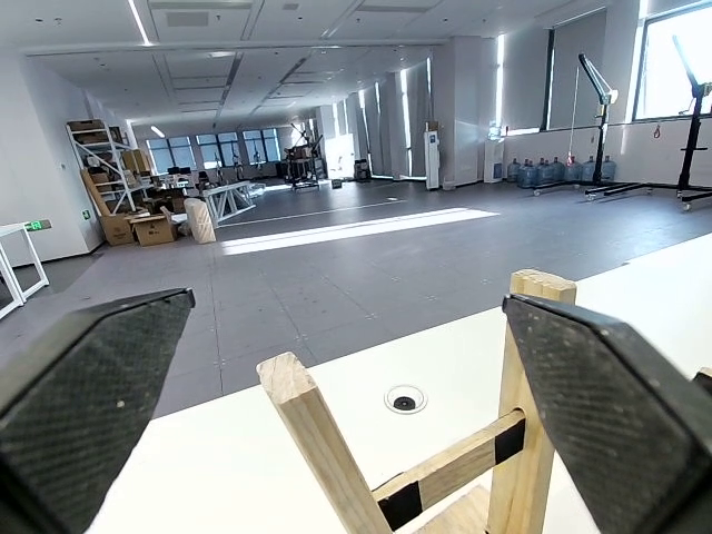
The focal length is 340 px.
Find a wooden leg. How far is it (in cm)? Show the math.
Location: (295, 395)
Endpoints: (306, 459), (341, 438)
Size in pixels = √((341 - 306)² + (459 - 438)²) = 41 px
Physical size ≈ 1.7 cm
Depth = focal length × physical size / size in pixels = 340 × 1.7 / 41 = 14.1 cm
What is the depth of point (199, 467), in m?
0.39
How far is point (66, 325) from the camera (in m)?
0.06
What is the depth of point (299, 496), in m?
0.34
